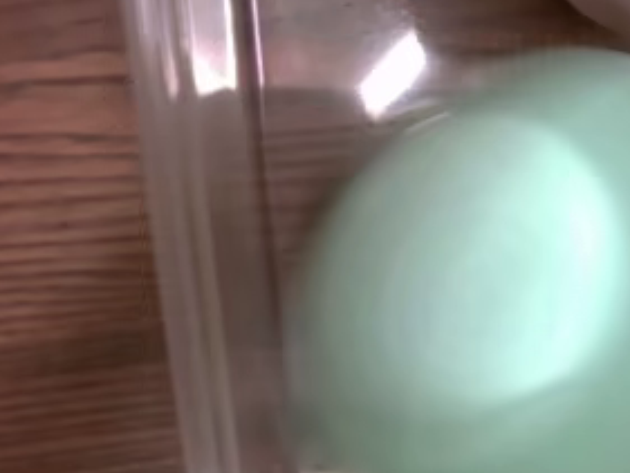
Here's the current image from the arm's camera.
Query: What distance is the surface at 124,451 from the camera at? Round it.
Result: roughly 8 in
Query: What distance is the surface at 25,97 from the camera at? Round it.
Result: roughly 8 in
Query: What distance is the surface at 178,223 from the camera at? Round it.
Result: roughly 8 in
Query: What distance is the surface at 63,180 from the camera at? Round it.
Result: roughly 8 in
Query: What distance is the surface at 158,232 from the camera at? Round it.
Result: roughly 8 in
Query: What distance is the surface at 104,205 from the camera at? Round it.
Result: roughly 8 in
